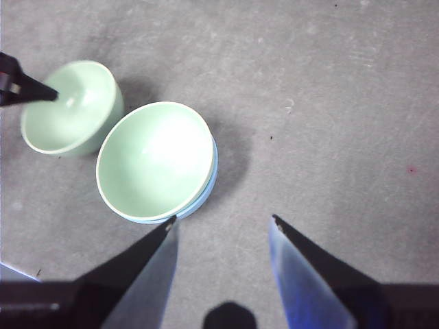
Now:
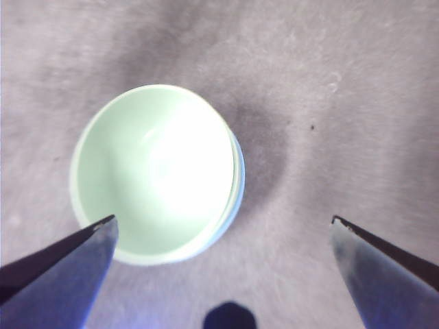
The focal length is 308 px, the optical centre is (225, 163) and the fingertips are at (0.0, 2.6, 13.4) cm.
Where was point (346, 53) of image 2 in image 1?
[298, 86]
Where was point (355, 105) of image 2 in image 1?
[303, 122]
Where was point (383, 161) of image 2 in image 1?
[320, 162]
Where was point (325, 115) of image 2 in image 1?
[281, 129]
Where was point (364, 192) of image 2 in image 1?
[306, 184]
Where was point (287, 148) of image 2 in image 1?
[252, 152]
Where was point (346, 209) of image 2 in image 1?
[292, 196]
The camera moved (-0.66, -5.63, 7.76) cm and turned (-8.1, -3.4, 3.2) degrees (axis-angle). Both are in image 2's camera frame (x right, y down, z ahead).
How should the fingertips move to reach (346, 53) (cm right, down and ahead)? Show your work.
Same point in image 1: (298, 86)
Lens distortion: small
Corrected for the turn = (298, 86) rotated by (8.1, 3.4, -3.2) degrees = (316, 31)
Parallax in x = 316 - 346 = -30 px
Pixels from centre = 316 - 225 = 91 px
Depth = (focal length × move right - pixels from centre × move ahead) / parallax = (308 × (-0.66) - 91 × 7.76) / (-30) = (-203.28 - 706.16) / (-30) = -909.44 / (-30) = 30.3 cm
Right of the camera ≈ 11.8 cm
Down from the camera ≈ -10.7 cm
From the fingertips = (right, down, depth) - fingertips = (11.8, -10.7, 30.3) - (0.0, 2.6, 13.4) = (11.8, -13.3, 16.9) cm
Between the fingers? no
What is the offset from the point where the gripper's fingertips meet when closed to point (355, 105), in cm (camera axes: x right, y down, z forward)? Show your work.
Same point in image 1: (303, 122)
Lens distortion: small
Corrected for the turn = (303, 122) rotated by (8.1, 3.4, -3.2) degrees = (322, 70)
Parallax in y = 70 - 105 = -35 px
Pixels from centre = 70 - 163 = -93 px
Depth = (focal length × move down - pixels from centre × move ahead) / parallax = (308 × (-5.63) - (-93) × 7.76) / (-35) = (-1734.04 - (-721.68)) / (-35) = -1012.36 / (-35) = 28.9 cm
Right of the camera = (x - centre x) × depth / focal length = (355 - 225) × 28.9 / 308 = 12.2 cm
Down from the camera = (y - centre y) × depth / focal length = (105 - 163) × 28.9 / 308 = -5.4 cm
From the fingertips = (right, down, depth) - fingertips = (12.2, -5.4, 28.9) - (0.0, 2.6, 13.4) = (12.2, -8.0, 15.5) cm
Between the fingers? no
